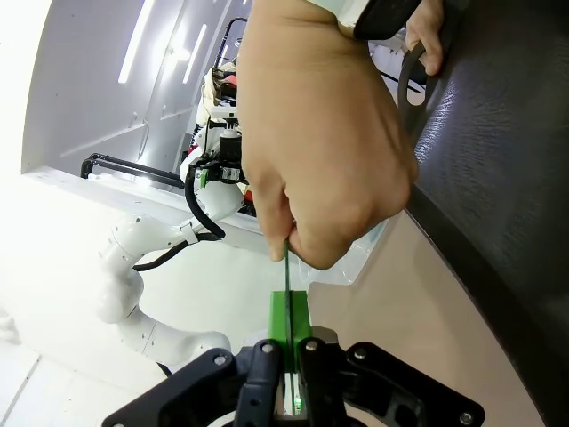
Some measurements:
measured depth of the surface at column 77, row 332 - 82.5 in
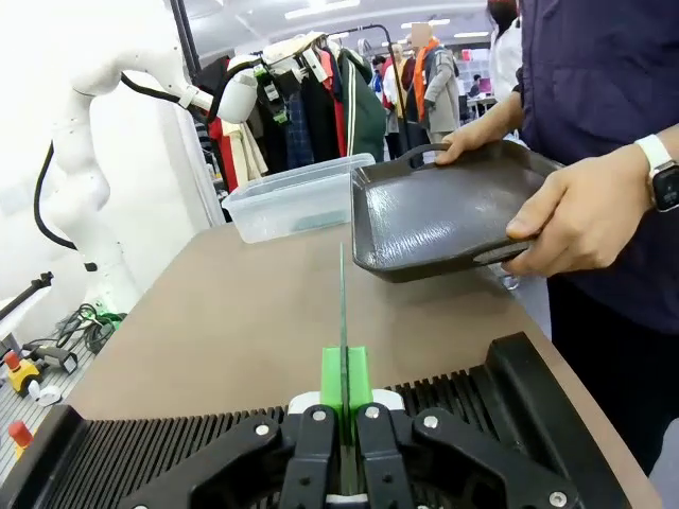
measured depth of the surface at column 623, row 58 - 10.1 in
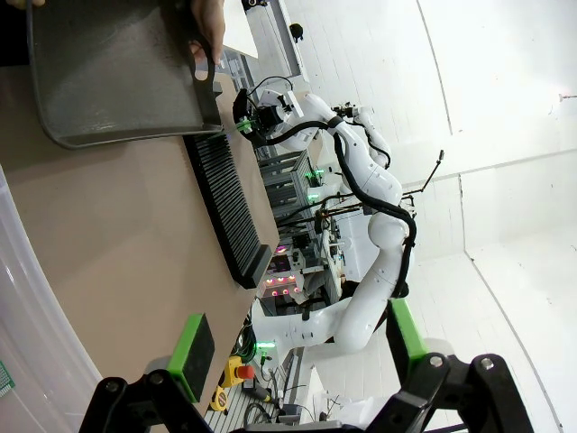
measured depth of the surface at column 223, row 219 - 27.8 in
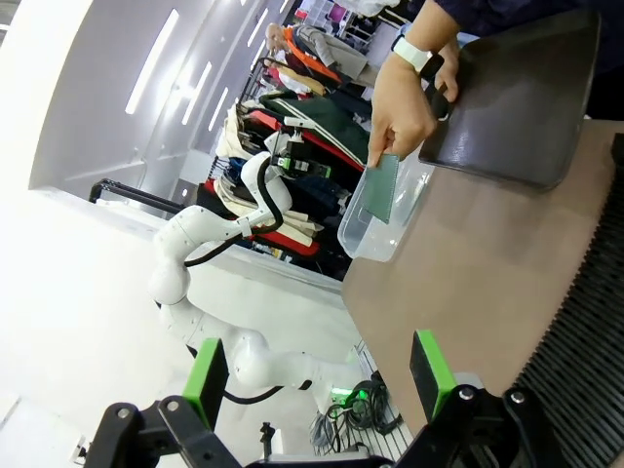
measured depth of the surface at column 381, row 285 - 34.4 in
